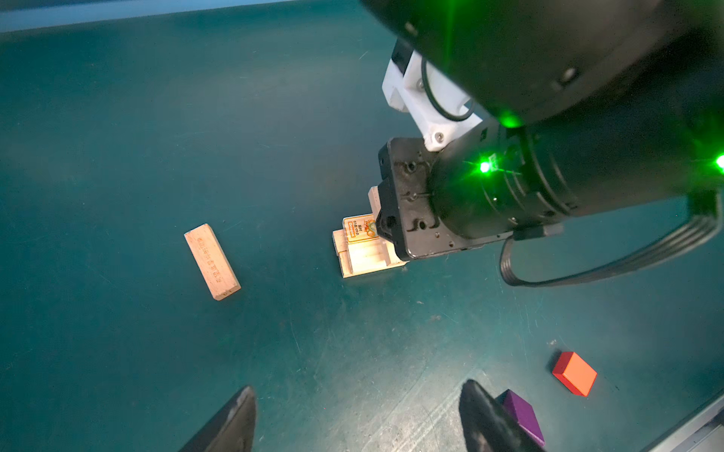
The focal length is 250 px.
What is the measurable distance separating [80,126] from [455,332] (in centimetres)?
49.7

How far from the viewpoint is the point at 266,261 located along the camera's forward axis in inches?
11.13

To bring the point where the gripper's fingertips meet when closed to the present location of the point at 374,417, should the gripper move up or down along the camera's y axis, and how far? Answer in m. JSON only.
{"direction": "down", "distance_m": 0.102}

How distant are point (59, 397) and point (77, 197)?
0.622 feet

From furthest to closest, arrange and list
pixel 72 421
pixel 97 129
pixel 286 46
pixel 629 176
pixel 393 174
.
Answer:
pixel 286 46 → pixel 97 129 → pixel 72 421 → pixel 393 174 → pixel 629 176

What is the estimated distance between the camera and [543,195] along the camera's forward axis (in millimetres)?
98

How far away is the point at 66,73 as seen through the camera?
323mm

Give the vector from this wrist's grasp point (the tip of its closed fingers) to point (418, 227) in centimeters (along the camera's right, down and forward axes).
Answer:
(3.5, -6.3, 4.5)

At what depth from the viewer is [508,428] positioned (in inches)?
2.76

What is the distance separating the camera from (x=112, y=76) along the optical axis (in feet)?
1.085

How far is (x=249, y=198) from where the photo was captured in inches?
11.90

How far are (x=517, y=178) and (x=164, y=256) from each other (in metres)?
0.320

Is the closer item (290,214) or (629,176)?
(629,176)

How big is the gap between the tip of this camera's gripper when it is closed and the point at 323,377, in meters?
0.177

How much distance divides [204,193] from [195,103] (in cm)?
12.8

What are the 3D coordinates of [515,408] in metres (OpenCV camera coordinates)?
(0.162, 0.148, 0.256)

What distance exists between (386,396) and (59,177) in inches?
16.57

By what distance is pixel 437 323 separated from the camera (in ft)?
0.936

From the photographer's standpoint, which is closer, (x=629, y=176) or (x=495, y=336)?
(x=629, y=176)

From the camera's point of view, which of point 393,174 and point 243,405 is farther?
point 393,174

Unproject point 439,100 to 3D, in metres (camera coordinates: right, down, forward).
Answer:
(0.051, -0.086, 0.153)

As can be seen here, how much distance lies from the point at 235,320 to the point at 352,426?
153 mm

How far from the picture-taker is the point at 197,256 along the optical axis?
0.261 meters

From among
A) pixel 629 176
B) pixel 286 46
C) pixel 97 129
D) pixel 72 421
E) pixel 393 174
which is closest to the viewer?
pixel 629 176

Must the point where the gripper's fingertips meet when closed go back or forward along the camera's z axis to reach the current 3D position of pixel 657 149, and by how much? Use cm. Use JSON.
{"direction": "back", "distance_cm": 2.2}

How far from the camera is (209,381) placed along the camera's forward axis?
9.50 inches

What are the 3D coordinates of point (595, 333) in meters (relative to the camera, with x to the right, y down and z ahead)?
(0.291, 0.092, 0.307)
